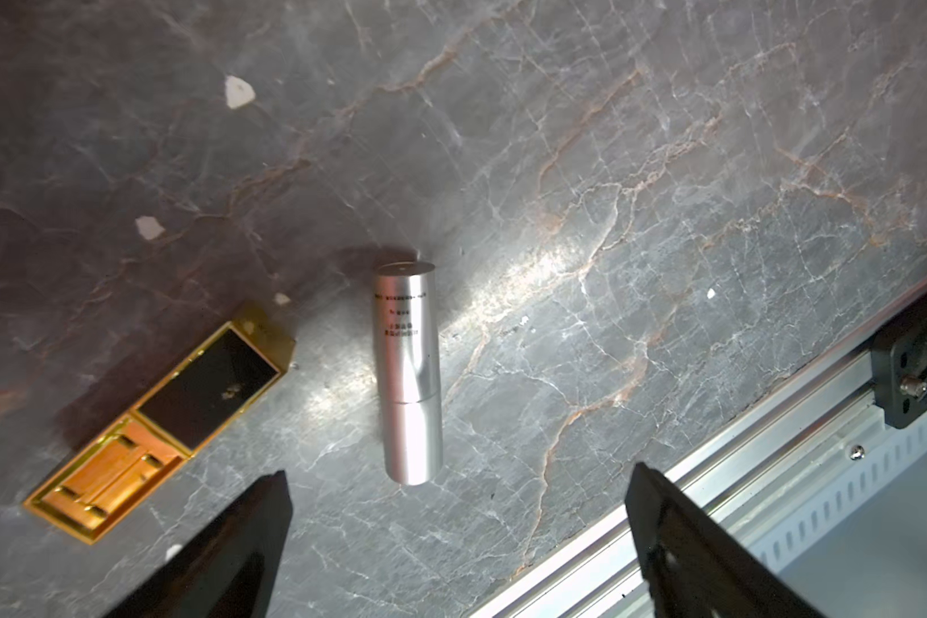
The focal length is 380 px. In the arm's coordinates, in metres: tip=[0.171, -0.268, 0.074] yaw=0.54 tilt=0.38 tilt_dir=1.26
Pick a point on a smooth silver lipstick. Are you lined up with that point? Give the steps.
Smooth silver lipstick: pixel (407, 372)
Spot straight below the gripper: (422, 392)
Offset right in the picture: about -0.006 m
Offset up in the picture: about 0.008 m
Picture right, in the arm's axes = (cos(yaw), sin(yaw)) = (cos(0.54), sin(0.54)) = (0.858, 0.514)
Picture up, in the arm's axes = (-sin(yaw), cos(yaw)) = (-0.514, 0.858)
Move = offset right * picture right + offset up * picture up = -0.006 * (0.858, 0.514) + 0.008 * (-0.514, 0.858) = (-0.009, 0.004) m
Goal = tip + move = (0.171, -0.268) + (-0.009, 0.004) = (0.162, -0.264) m
Distance to move = sqrt((-0.009)^2 + 0.004^2) = 0.010 m
Lined up (within 0.02 m)? 0.010 < 0.02, so yes
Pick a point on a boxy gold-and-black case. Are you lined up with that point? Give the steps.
Boxy gold-and-black case: pixel (165, 420)
Spot straight below the gripper: (422, 392)
Offset right in the picture: about -0.078 m
Offset up in the picture: about 0.006 m (as if seen from straight overhead; perspective puts the point's pixel below the landing spot)
Picture right, in the arm's axes = (cos(yaw), sin(yaw)) = (cos(0.54), sin(0.54)) = (0.858, 0.514)
Picture up, in the arm's axes = (-sin(yaw), cos(yaw)) = (-0.514, 0.858)
Move = offset right * picture right + offset up * picture up = -0.078 * (0.858, 0.514) + 0.006 * (-0.514, 0.858) = (-0.070, -0.035) m
Goal = tip + move = (0.171, -0.268) + (-0.070, -0.035) = (0.101, -0.303) m
Distance to move = sqrt((-0.070)^2 + (-0.035)^2) = 0.078 m
Lined up (within 0.02 m)? 0.078 >= 0.02, so no
